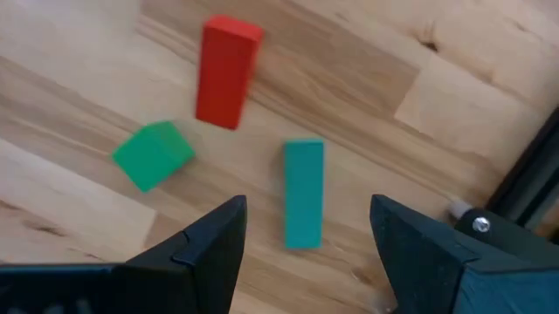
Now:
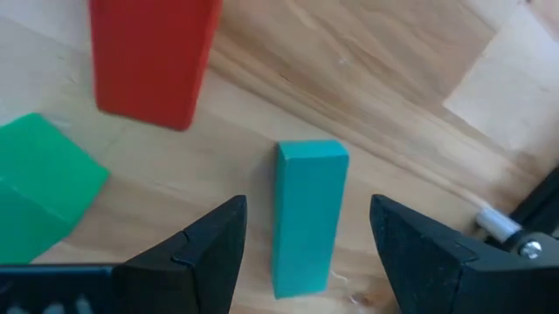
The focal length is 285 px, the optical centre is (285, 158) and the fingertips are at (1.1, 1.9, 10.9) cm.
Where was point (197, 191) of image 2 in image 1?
[241, 169]
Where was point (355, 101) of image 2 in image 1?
[332, 115]
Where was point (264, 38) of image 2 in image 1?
[279, 83]
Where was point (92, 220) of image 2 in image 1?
[181, 182]
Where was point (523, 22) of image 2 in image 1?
[439, 63]
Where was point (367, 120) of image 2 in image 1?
[339, 126]
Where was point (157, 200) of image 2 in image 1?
[218, 173]
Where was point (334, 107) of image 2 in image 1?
[319, 119]
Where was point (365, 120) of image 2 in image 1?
[338, 126]
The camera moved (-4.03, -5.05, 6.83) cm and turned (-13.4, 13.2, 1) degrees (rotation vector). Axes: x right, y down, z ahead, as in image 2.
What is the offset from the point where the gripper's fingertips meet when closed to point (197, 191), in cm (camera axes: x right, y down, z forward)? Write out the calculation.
Same point in image 1: (241, 169)
Lens distortion: small
Without the rotation = (241, 169) rotated by (13.4, -13.2, -1) degrees = (168, 101)
Shift in y = 101 - 191 = -90 px
Pixels from centre = 101 - 158 = -57 px
Depth = (focal length * move down - pixels from centre * move ahead) / shift = (285 * (-5.05) - (-57) * 6.83) / (-90) = (-1439.25 - (-389.31)) / (-90) = -1049.94 / (-90) = 11.7 cm
Right of the camera = (x - centre x) * depth / focal length = (197 - 285) * 11.7 / 285 = -3.6 cm
Down from the camera = (y - centre y) * depth / focal length = (191 - 158) * 11.7 / 285 = 1.4 cm
Offset = (right, down, depth) - fingertips = (-3.6, 1.4, 11.7) - (1.1, 1.9, 10.9) = (-4.7, -0.5, 0.8) cm
If I closed now, would that point be between the fingertips? maybe
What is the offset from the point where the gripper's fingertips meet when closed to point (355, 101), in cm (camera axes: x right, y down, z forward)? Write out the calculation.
Same point in image 1: (332, 115)
Lens distortion: small
Without the rotation = (332, 115) rotated by (13.4, -13.2, -1) degrees = (265, 43)
Shift in x = 265 - 355 = -90 px
Pixels from centre = 265 - 285 = -20 px
Depth = (focal length * move right - pixels from centre * move ahead) / shift = (285 * (-4.03) - (-20) * 6.83) / (-90) = (-1148.55 - (-136.6)) / (-90) = -1011.95 / (-90) = 11.2 cm
Right of the camera = (x - centre x) * depth / focal length = (355 - 285) * 11.2 / 285 = 2.8 cm
Down from the camera = (y - centre y) * depth / focal length = (101 - 158) * 11.2 / 285 = -2.2 cm
Offset = (right, down, depth) - fingertips = (2.8, -2.2, 11.2) - (1.1, 1.9, 10.9) = (1.7, -4.1, 0.3) cm
If I closed now, would that point be between the fingertips? no
